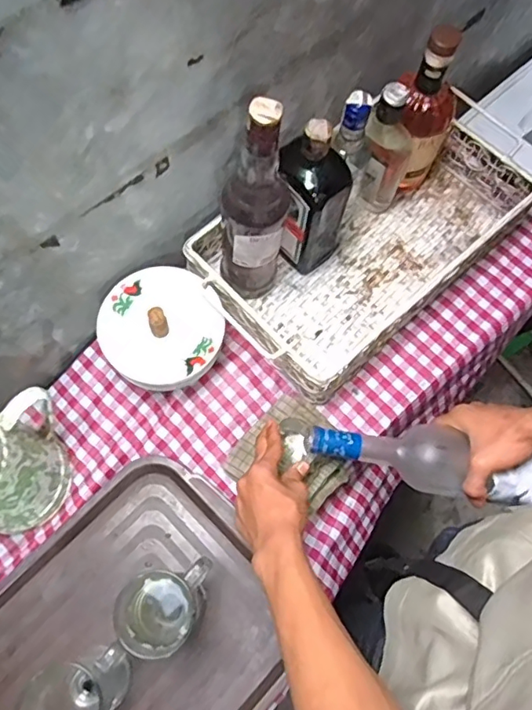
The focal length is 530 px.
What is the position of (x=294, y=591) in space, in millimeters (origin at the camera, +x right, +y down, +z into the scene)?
(23, 188, 426)

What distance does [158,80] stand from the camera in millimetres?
488

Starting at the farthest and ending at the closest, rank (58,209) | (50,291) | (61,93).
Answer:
1. (50,291)
2. (58,209)
3. (61,93)

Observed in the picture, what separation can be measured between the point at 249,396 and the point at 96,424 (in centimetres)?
20.2

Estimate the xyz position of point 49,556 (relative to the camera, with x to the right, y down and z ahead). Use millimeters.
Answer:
(-260, 242, 632)

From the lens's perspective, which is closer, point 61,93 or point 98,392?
point 61,93

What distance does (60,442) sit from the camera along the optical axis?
0.677 m

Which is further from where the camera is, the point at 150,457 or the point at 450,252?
the point at 450,252

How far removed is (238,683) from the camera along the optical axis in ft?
1.979

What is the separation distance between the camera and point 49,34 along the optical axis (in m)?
0.385

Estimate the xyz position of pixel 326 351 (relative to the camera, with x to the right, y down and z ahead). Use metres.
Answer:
(0.078, -0.004, 0.705)

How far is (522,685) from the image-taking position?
0.310m

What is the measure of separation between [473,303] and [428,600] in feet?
1.372

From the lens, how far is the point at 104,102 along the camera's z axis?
0.467 metres

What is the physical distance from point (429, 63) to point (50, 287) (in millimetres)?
504

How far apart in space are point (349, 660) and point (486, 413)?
29.9cm

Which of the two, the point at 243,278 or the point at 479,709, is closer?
the point at 479,709

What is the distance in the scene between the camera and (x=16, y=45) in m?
0.374

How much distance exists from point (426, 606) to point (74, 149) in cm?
50.2

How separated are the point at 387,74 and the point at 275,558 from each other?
66.6 cm

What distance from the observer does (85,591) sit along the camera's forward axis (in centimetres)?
62.9

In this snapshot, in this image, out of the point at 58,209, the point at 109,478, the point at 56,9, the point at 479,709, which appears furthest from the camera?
the point at 109,478

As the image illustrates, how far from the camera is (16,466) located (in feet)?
1.790
